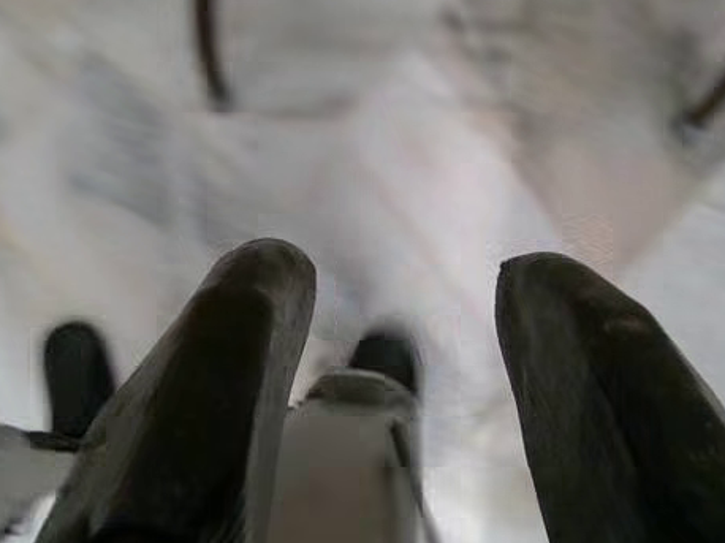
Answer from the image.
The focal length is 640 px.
[INFO] distance from camera to the surface at 523,174 (inches): 26.6
[INFO] distance camera to the surface at 152,193 (inches): 26.2
[INFO] deeper of the surface at 342,233 and the surface at 393,390: surface at 342,233
[INFO] the surface at 607,349 vs the surface at 477,374 farther: surface at 477,374
[INFO] the surface at 709,246 observed depth (inches): 27.1
[INFO] measured distance the surface at 393,390 to the surface at 607,349 (inches): 12.0
[INFO] the surface at 342,233 to the surface at 152,193 straight line (inches): 8.0
